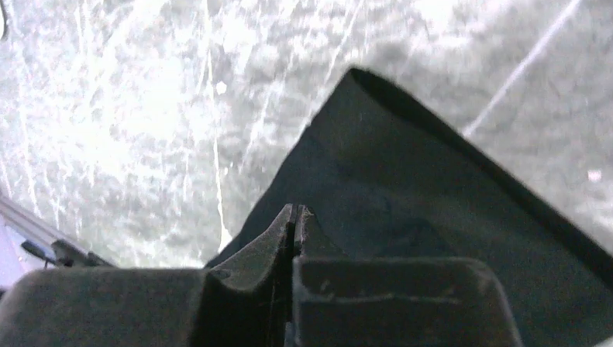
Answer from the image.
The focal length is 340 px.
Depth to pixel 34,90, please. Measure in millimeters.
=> 365
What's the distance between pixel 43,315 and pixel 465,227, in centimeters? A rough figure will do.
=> 17
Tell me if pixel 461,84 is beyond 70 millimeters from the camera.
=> Yep
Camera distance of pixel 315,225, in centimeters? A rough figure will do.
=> 12
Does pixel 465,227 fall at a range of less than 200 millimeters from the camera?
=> Yep
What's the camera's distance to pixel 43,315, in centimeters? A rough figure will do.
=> 3
